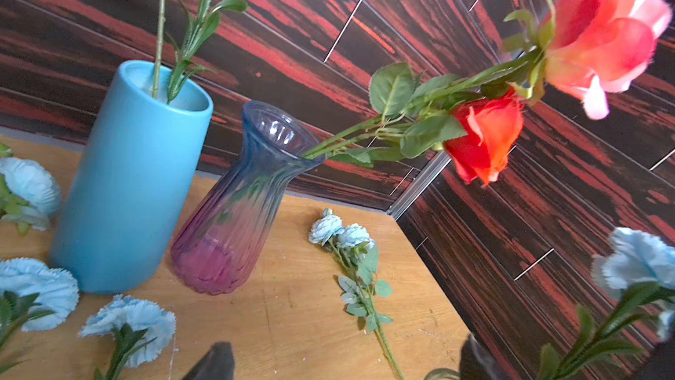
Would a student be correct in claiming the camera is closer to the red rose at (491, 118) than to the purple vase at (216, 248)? yes
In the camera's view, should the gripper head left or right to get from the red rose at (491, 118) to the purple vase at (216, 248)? left
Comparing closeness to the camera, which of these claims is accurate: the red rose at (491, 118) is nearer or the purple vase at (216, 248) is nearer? the red rose is nearer
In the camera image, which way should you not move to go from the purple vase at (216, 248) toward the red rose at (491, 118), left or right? left
